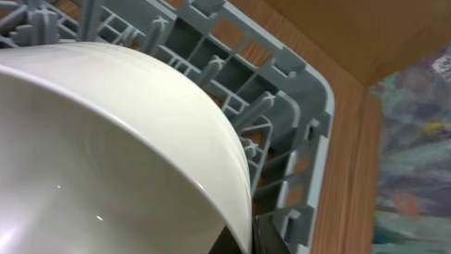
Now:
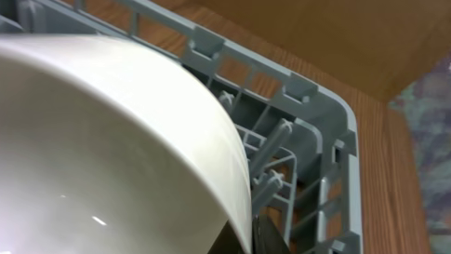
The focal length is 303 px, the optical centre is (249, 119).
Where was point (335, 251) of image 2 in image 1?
[290, 218]
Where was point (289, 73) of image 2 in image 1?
[281, 46]
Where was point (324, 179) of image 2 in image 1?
[294, 152]
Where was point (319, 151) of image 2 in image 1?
[295, 125]
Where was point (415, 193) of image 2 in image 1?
[372, 174]
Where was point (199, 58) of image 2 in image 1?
[196, 14]
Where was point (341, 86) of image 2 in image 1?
[329, 62]
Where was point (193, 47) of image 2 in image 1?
[192, 3]
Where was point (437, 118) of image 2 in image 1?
[409, 109]
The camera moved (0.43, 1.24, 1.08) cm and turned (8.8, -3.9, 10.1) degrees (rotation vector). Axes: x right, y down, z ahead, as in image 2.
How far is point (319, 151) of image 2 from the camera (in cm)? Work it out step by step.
In image 1: (295, 125)
Lens distortion: small
Without the rotation = (295, 125) rotated by (-8.8, 3.9, -10.1) degrees = (322, 162)
Disparity in y = 162 - 151 = 11 px
Pixels from centre = 162 - 119 = 43 px
Depth = (focal length * move down - pixels from centre * move ahead) / disparity = (303 * 1.24 - 43 * 1.08) / 11 = (375.72 - 46.44) / 11 = 329.28 / 11 = 29.9 cm
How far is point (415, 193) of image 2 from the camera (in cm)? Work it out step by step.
In image 1: (372, 174)
Lens distortion: small
Without the rotation = (372, 174) rotated by (-8.8, 3.9, -10.1) degrees = (414, 200)
Disparity in y = 200 - 193 = 7 px, too small to triangulate
Depth by eye ≈ 40.1 cm
